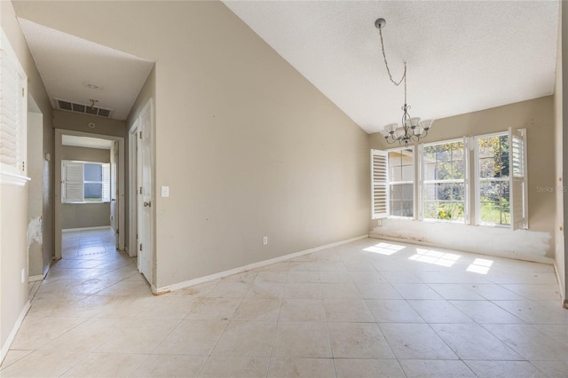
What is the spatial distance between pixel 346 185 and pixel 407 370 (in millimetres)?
3820

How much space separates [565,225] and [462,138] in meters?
2.56

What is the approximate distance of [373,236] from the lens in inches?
222

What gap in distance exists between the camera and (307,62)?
395 cm

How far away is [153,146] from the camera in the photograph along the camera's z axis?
9.02 ft

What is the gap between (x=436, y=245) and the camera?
15.6 feet

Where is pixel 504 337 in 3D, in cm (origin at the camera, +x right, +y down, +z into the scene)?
(167, 113, 185)

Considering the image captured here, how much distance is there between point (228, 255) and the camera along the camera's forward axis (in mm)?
3238

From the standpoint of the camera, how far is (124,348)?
173 centimetres

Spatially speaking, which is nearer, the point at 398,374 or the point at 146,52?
the point at 398,374

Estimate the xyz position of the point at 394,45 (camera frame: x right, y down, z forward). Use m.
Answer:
(1.47, -1.91, 3.26)

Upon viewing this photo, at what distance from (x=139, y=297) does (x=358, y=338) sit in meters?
2.21

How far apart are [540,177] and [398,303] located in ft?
10.6

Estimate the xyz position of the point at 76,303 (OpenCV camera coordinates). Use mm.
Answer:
(-2062, 1135, 2434)

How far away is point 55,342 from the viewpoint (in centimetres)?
179

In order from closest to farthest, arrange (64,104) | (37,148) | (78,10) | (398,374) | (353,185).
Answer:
(398,374) < (78,10) < (37,148) < (64,104) < (353,185)

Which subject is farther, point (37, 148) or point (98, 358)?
point (37, 148)

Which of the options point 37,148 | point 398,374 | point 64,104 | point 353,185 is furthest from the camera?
point 353,185

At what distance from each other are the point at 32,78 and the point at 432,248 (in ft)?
20.4

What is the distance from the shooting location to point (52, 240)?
3.91m

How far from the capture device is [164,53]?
8.87 feet

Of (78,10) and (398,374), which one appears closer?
(398,374)

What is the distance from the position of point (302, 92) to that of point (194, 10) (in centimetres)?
197
